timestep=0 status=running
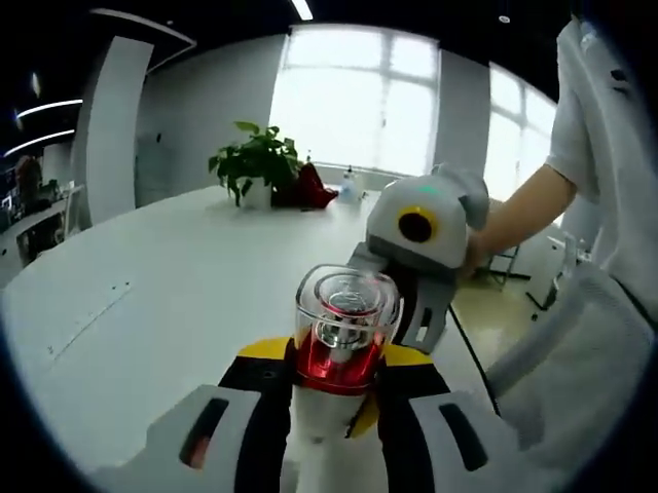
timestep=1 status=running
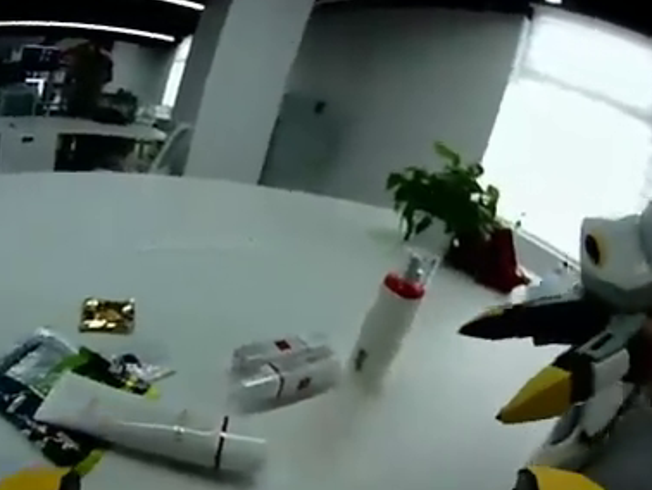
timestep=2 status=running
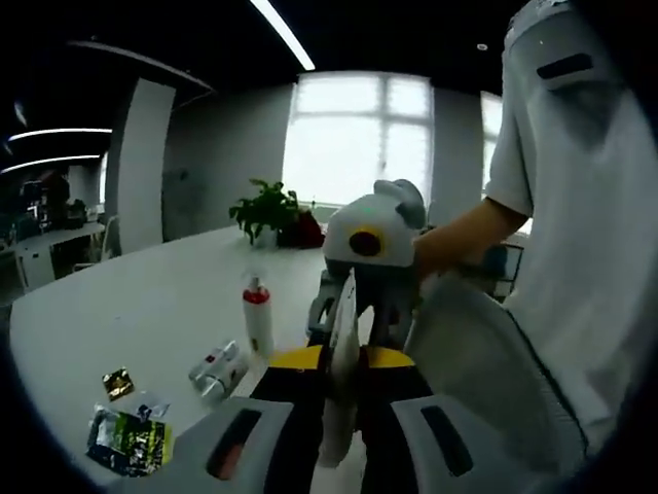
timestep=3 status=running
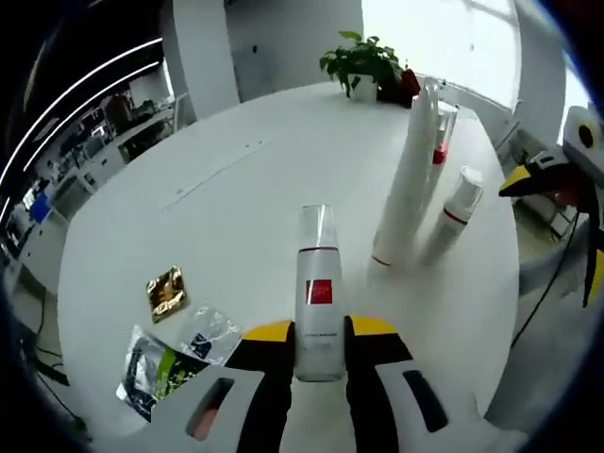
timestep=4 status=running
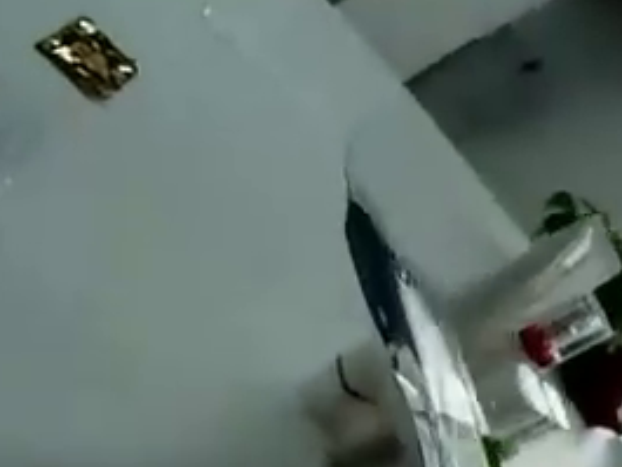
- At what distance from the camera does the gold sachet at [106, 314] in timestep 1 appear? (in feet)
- 1.2 ft from the camera.
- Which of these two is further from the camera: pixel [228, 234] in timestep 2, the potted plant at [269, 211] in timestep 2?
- Pixel [228, 234] in timestep 2 is more distant.
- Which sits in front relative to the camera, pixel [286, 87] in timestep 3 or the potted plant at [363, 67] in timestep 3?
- Closer: the potted plant at [363, 67] in timestep 3
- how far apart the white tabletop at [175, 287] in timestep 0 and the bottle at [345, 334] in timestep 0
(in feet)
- They're about 1.2 ft apart.
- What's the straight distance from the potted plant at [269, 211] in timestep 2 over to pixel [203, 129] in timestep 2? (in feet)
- Best guess: 9.5 ft.
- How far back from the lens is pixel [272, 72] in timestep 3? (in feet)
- It's about 7.6 ft away.
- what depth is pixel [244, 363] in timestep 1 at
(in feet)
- About 1.1 ft from the camera.
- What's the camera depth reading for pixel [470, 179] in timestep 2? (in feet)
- About 7.0 ft from the camera.
